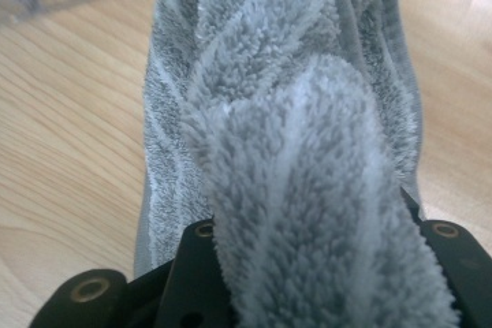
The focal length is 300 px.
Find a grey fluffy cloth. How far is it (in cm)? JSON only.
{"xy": [282, 101], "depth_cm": 6.9}
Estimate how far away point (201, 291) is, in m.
0.06
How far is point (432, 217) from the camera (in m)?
0.15
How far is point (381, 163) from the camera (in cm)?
6.3
